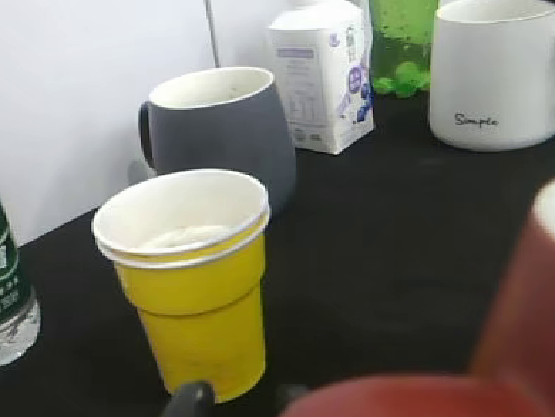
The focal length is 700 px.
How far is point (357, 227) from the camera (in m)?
0.421
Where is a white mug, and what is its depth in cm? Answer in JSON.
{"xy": [500, 98], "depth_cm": 46.7}
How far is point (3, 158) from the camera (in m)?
0.453
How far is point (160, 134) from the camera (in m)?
0.435
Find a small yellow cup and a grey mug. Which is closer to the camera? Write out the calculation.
Small yellow cup: pixel (208, 335), depth ~ 28.5 cm
Grey mug: pixel (215, 117), depth ~ 40.9 cm
Compare the depths: 28.5 < 40.9
Answer: small yellow cup
